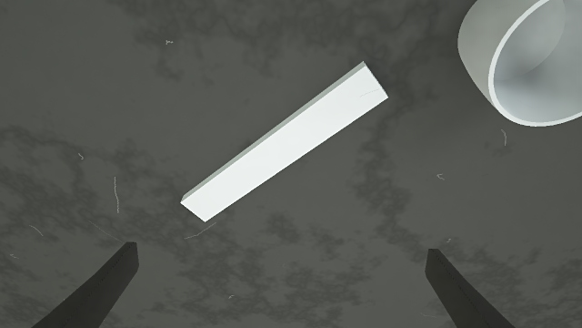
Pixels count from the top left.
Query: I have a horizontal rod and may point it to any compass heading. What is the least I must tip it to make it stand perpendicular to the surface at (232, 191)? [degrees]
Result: 90
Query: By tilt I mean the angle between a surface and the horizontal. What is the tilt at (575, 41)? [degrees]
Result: 82
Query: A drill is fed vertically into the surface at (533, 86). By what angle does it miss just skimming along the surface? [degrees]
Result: 7
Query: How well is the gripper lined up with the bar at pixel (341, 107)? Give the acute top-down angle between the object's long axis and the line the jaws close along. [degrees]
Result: 42
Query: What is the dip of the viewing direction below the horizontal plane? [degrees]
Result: 56
